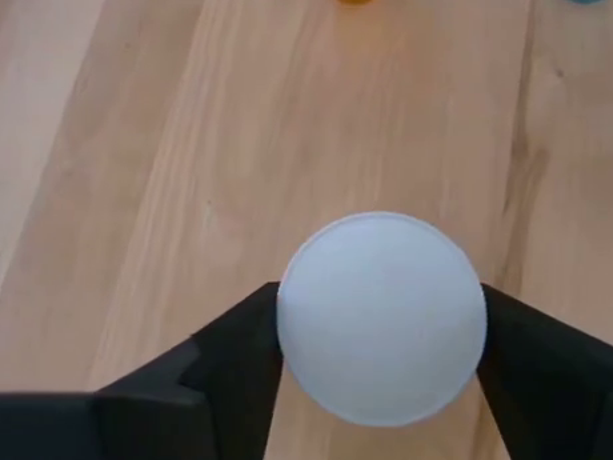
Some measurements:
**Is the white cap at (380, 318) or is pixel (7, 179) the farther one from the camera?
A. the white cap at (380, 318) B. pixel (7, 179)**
B

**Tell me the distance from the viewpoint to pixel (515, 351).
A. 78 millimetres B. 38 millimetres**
A

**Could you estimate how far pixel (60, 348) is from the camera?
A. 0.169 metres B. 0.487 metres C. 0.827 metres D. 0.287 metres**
A

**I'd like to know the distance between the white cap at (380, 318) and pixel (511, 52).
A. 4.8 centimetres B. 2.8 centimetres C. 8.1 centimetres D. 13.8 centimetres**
D

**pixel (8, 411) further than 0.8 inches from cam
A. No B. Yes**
B

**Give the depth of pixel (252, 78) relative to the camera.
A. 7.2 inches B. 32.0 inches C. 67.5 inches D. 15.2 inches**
A

